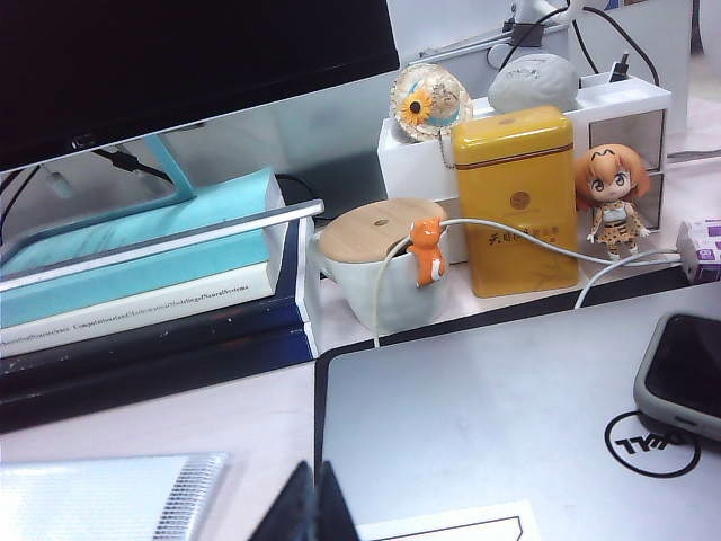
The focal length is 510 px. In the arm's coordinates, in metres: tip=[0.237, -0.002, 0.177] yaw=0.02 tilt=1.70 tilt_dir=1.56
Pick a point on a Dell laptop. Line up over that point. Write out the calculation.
Dell laptop: pixel (507, 418)
Going straight down, the gripper lands: below the picture
Error right in the picture ≈ 0.053 m
Error up in the picture ≈ 0.147 m
Picture right, in the arm's axes = (cos(yaw), sin(yaw)) = (cos(0.02), sin(0.02)) = (1.000, 0.020)
Picture up, in the arm's axes = (-sin(yaw), cos(yaw)) = (-0.020, 1.000)
Move = error right × picture right + error up × picture up = 0.053 × (1.000, 0.020) + 0.147 × (-0.020, 1.000) = (0.050, 0.148) m
Goal = tip + move = (0.237, -0.002) + (0.050, 0.148) = (0.287, 0.146) m
Distance to move = √(0.050² + 0.148²) = 0.156 m
Lined up before moving (within 0.02 m)? 0.156 ≥ 0.02, so no
